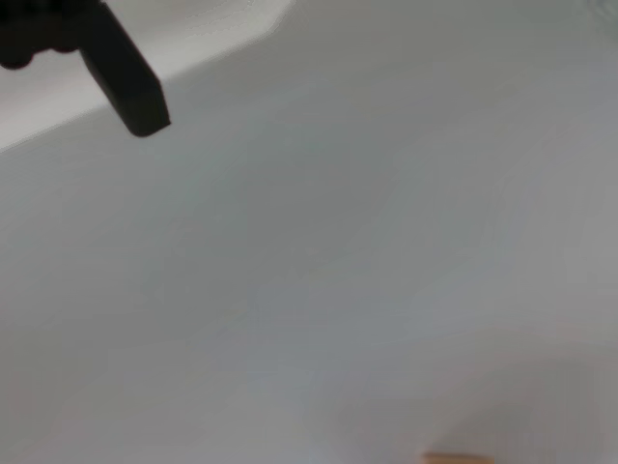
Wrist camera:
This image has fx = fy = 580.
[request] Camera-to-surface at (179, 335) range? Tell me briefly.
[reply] Around 0.213 m.
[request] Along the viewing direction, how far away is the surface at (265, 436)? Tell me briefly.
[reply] Approximately 0.201 m.
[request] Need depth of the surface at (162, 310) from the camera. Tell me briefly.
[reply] Maybe 0.216 m.
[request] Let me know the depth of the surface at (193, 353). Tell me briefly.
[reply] Approximately 0.211 m.
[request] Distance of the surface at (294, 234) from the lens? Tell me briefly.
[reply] The surface at (294, 234) sits about 0.216 m away.
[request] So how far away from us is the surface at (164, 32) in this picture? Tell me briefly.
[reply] The surface at (164, 32) sits about 0.244 m away.
